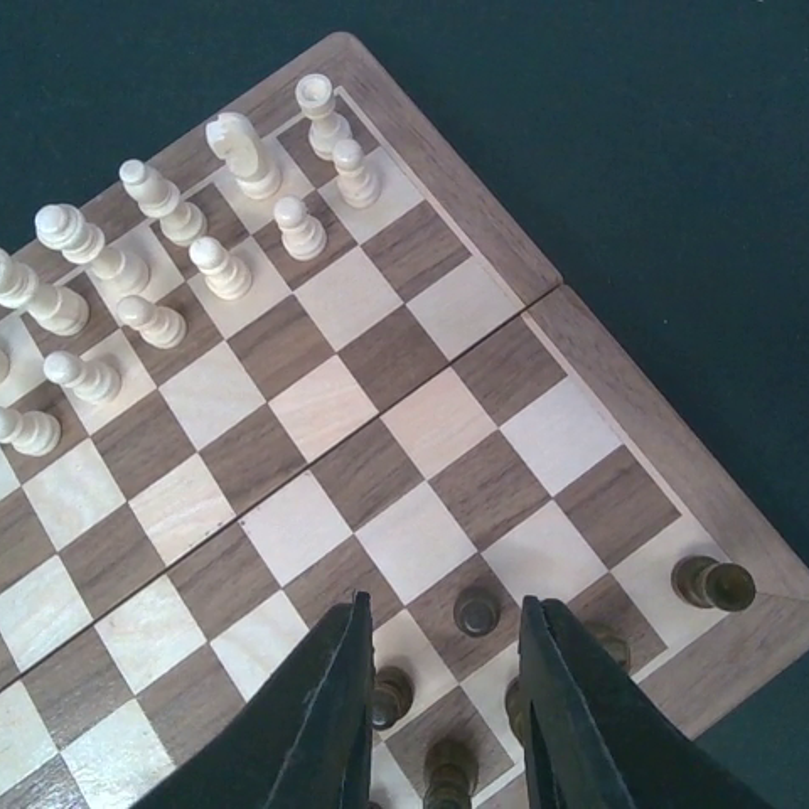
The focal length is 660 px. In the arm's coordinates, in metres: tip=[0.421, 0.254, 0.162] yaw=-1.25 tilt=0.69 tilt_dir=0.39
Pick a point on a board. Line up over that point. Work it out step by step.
Board: at (423, 425)
Spot straight below the gripper: (462, 600)
Offset right in the picture ≈ -0.013 m
Offset up in the picture ≈ 0.058 m
Picture right, in the arm's axes = (cos(yaw), sin(yaw)) = (cos(-1.25), sin(-1.25)) = (0.315, -0.949)
Picture up, in the arm's axes = (-sin(yaw), cos(yaw)) = (0.949, 0.315)
Move = offset right × picture right + offset up × picture up = -0.013 × (0.315, -0.949) + 0.058 × (0.949, 0.315) = (0.051, 0.031) m
Goal = tip + move = (0.421, 0.254) + (0.051, 0.031) = (0.472, 0.285) m
Length of the move = √(0.051² + 0.031²) = 0.060 m
Lined up already (within 0.02 m)? 0.060 ≥ 0.02, so no
